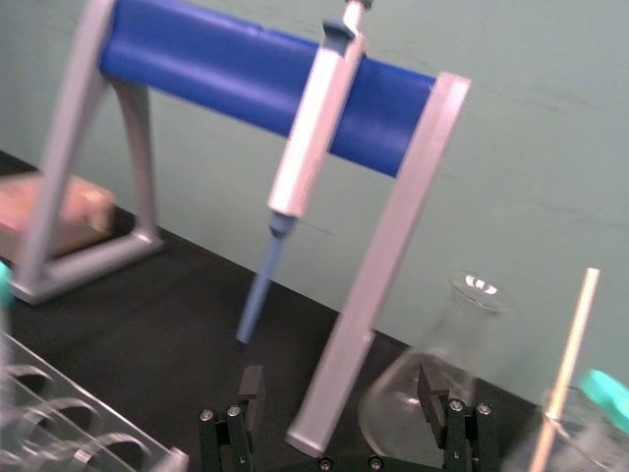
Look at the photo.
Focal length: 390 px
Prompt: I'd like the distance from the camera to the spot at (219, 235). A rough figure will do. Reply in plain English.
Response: The picture puts the spot at (219, 235) at a depth of 84 centimeters.

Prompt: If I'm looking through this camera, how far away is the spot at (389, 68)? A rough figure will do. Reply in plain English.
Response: Seen from the camera, the spot at (389, 68) lies at a depth of 25 centimeters.

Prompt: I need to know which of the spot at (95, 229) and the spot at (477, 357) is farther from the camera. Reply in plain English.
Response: Of the two, the spot at (95, 229) and the spot at (477, 357), the farther is the spot at (95, 229).

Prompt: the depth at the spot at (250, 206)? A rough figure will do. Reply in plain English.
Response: From where the picture was taken, the spot at (250, 206) is about 78 centimeters away.

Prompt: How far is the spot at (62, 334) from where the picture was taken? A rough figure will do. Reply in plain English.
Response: Judging by eye, the spot at (62, 334) is 32 centimeters from the camera.

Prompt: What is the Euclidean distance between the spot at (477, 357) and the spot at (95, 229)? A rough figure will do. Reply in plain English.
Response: Going straight from the spot at (477, 357) to the spot at (95, 229) covers 43 centimeters.

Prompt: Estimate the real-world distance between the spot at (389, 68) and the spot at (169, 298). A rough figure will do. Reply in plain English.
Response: Going straight from the spot at (389, 68) to the spot at (169, 298) covers 30 centimeters.

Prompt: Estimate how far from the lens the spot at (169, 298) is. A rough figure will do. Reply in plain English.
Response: Looking through the camera, the spot at (169, 298) is about 40 centimeters away.

